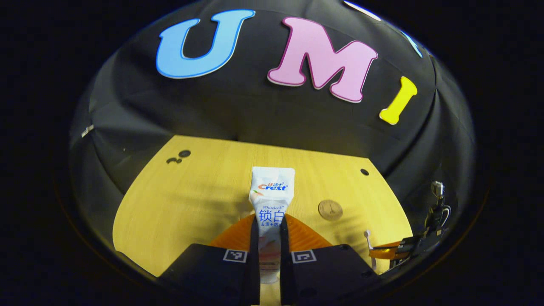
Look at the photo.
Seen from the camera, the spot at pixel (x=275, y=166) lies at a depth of 20 in.
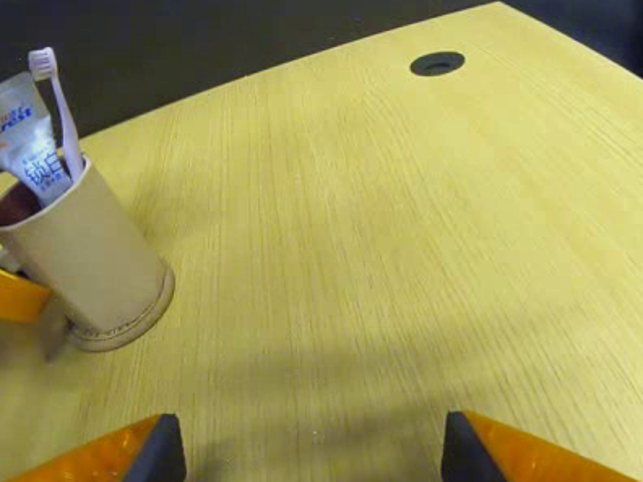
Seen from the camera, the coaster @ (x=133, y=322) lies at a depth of 12 in.
